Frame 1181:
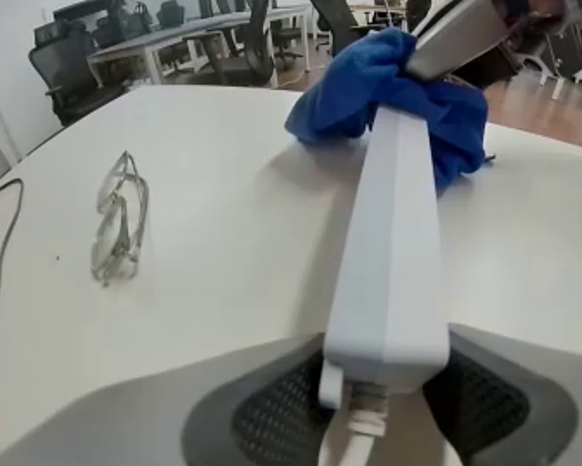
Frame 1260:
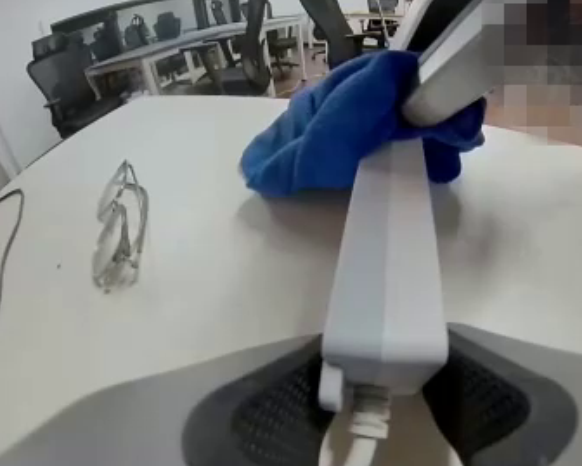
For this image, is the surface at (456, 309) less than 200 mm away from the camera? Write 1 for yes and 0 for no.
1
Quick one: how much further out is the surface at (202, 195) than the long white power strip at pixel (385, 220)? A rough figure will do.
122 mm
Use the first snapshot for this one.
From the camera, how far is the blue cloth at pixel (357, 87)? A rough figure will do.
142 mm
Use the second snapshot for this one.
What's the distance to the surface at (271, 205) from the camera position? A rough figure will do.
193 mm
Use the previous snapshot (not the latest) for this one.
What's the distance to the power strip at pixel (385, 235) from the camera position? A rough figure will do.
91 mm
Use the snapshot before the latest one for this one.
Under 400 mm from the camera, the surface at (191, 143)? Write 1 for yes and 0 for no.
1
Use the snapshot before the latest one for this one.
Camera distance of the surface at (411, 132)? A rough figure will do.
115 mm
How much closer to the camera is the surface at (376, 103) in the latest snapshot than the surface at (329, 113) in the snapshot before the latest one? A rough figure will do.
61 mm
